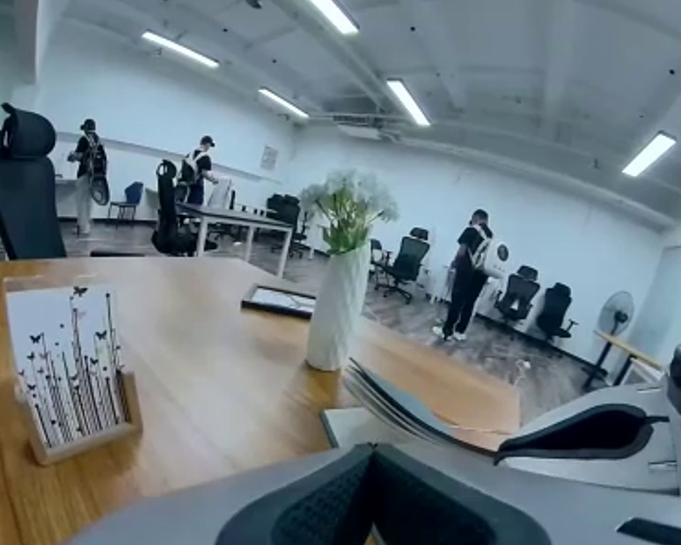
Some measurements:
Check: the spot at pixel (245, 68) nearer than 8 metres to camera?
yep
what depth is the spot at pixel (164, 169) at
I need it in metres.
2.4
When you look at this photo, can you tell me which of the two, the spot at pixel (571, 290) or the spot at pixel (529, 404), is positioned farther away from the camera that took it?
spot at pixel (571, 290)
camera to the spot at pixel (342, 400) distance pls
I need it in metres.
0.3
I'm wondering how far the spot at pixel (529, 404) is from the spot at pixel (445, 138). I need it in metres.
4.6
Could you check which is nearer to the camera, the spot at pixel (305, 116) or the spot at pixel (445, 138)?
spot at pixel (445, 138)
